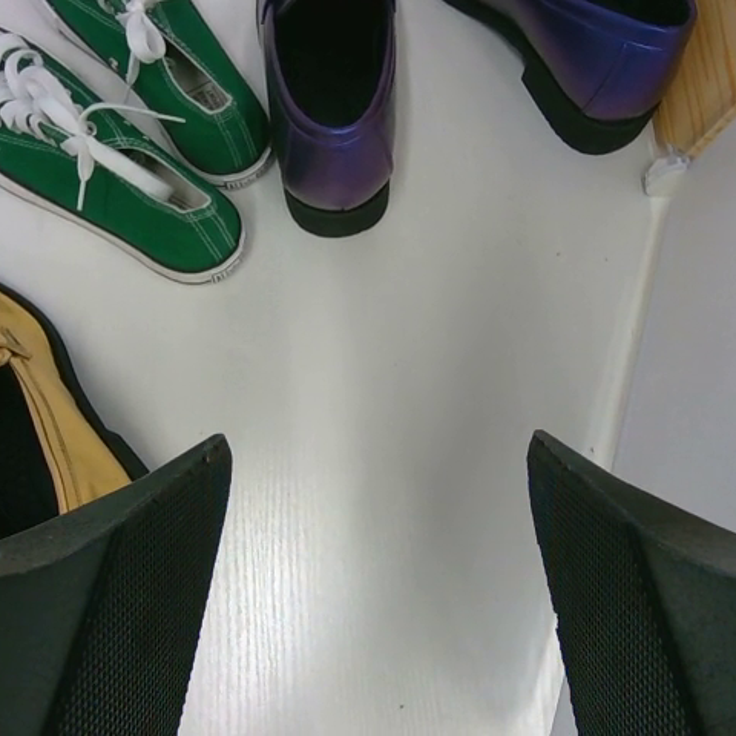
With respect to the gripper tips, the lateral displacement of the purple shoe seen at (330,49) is 0.030 m left.
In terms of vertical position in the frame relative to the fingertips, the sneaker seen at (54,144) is further up.
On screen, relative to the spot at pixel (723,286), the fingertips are lower.
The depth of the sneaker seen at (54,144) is 0.363 m.
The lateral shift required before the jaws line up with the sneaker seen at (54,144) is 0.197 m left.
